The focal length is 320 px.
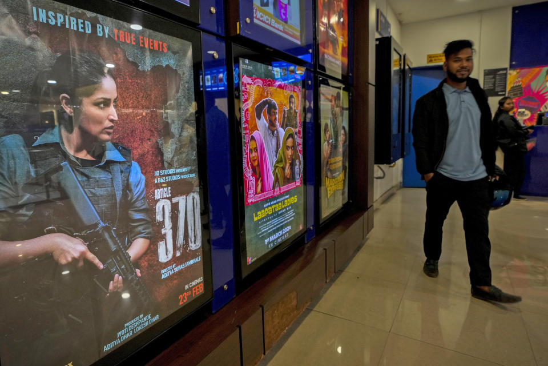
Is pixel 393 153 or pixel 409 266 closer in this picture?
pixel 409 266

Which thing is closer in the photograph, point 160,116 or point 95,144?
point 95,144

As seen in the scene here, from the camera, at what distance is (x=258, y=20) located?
57.1 inches

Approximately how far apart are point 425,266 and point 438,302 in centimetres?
45

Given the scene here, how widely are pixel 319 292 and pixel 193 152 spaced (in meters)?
1.31

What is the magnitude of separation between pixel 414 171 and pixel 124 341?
635cm

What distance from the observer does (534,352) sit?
4.99 ft

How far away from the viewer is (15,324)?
0.69 m

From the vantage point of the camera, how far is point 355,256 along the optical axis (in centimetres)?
278

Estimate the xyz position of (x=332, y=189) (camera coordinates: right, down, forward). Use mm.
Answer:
(458, 51, 2523)

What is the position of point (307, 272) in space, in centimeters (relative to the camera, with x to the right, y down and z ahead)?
(19, 50, 180)

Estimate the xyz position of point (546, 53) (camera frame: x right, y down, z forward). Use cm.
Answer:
(447, -212, 529)

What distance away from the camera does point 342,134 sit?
2684mm

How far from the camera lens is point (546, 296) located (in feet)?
6.71

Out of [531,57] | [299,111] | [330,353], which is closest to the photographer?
[330,353]

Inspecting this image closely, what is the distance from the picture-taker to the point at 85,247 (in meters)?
0.82

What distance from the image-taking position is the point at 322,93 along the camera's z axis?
2.27 meters

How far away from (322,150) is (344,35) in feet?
3.74

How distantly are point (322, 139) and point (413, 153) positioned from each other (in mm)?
4530

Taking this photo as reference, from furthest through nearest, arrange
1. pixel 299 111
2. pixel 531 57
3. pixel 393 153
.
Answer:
pixel 531 57, pixel 393 153, pixel 299 111

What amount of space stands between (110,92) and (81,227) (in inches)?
14.4

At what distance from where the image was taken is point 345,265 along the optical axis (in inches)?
102
